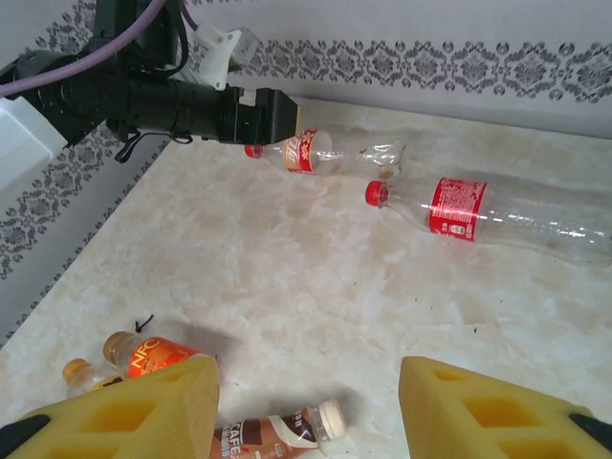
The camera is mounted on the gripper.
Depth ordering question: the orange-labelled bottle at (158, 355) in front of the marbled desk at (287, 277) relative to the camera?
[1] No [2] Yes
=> [2] Yes
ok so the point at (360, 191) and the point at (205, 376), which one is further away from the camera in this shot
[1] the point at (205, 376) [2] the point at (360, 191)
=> [2] the point at (360, 191)
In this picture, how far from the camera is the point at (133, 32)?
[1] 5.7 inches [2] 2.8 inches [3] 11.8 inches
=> [3] 11.8 inches
